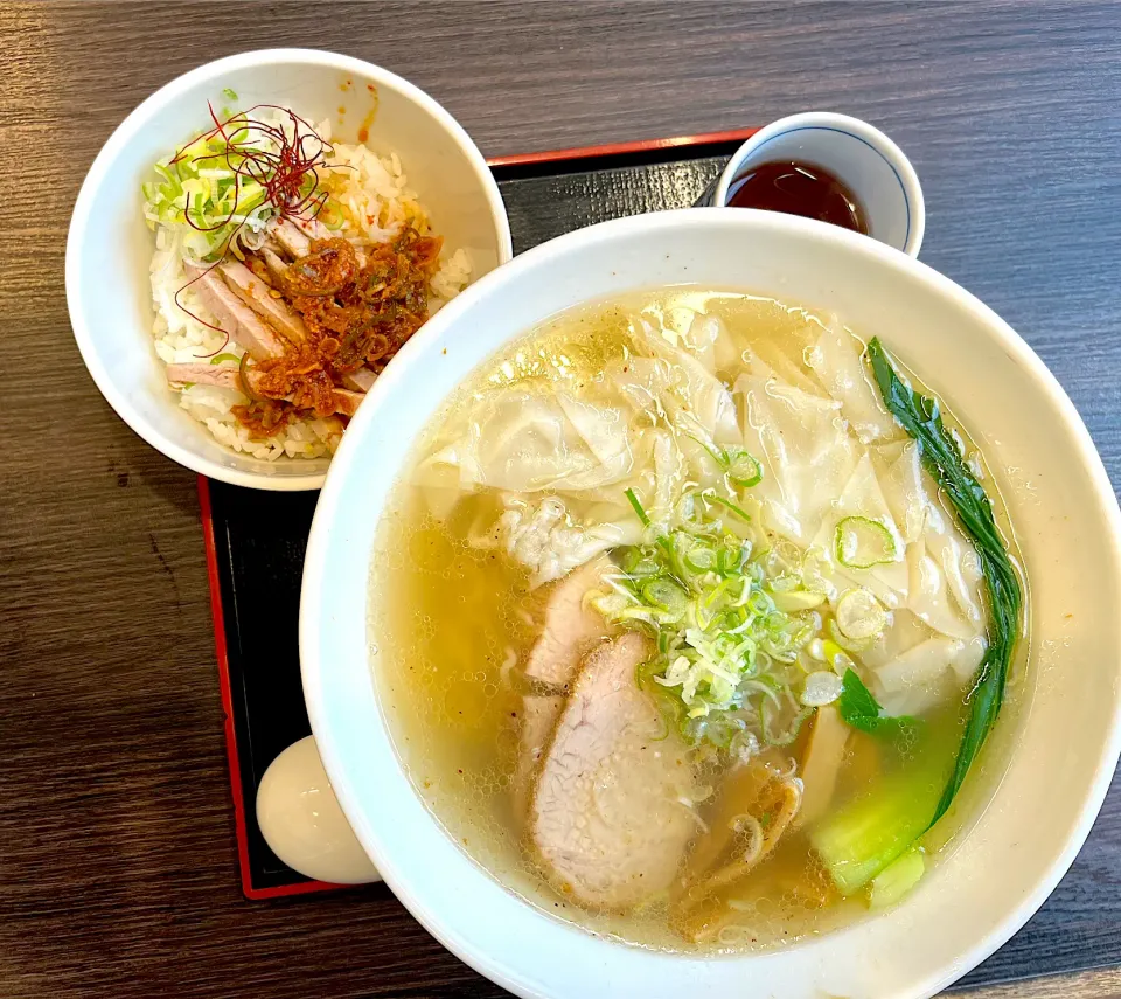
Measured across, the chashu slice in soup at (613,789) comes to 1.7 in.
The breadth of the green onion slice at (864,543) is about 0.5 in.
The green onion slice at (864,543) and the chashu slice in soup at (613,789) sit about 3.7 in from each other.
